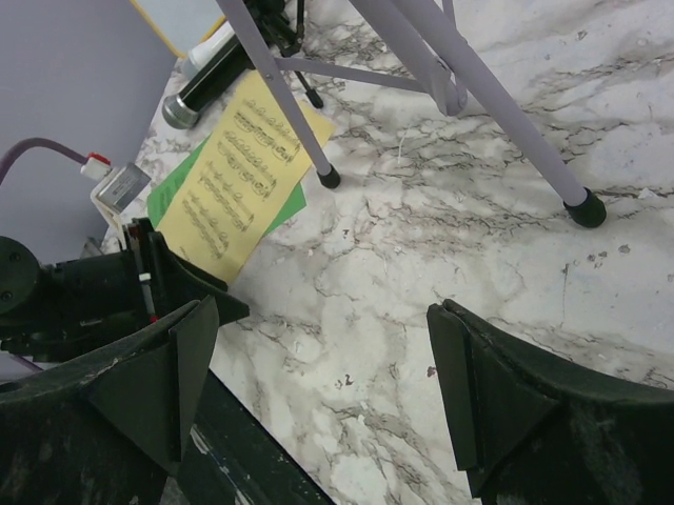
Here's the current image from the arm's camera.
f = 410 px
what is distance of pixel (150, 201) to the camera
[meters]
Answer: 0.660 meters
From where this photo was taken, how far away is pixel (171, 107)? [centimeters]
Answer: 58.3 centimeters
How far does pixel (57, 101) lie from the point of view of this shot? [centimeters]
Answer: 66.1 centimeters
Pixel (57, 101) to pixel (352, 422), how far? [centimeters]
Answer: 68.6 centimeters
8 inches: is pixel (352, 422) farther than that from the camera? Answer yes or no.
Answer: yes
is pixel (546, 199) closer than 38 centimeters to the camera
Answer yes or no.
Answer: yes
